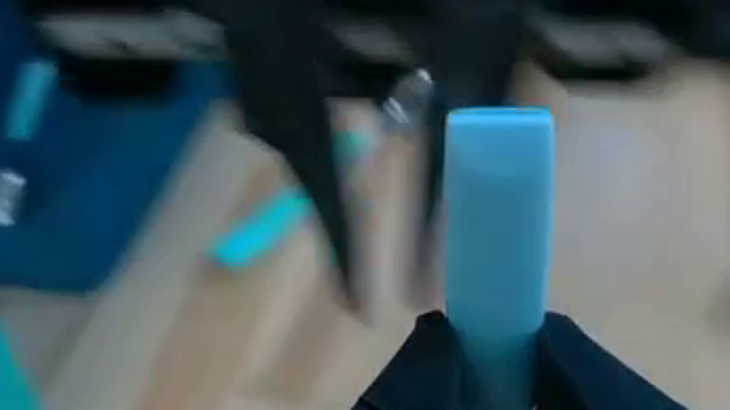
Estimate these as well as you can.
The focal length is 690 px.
Along the viewing direction, how far away is the spot at column 483, row 280? Answer in cm. Number only.
9.0

Between the spot at column 326, row 358 and the pale blue spoon at column 498, row 284, what's the distance? Answer in cm. Number only.
25.6

dist the spot at column 369, row 79 to the spot at column 360, row 138? Answer in cm. Number only.
23.0

Where along the depth axis is the pale blue spoon at column 498, row 284, counting from the camera? Answer in cm. Number only.
8.9

What's the distance between the spot at column 7, row 89 and the spot at column 377, row 110? Answer in cm. Number only.
26.0

How far off is the spot at column 301, row 102 from whoever took this picture? Answer in cm. Number only.
17.0

I'd like the distance from the camera to the spot at column 7, row 89. Answer in cm. Number only.
51.0

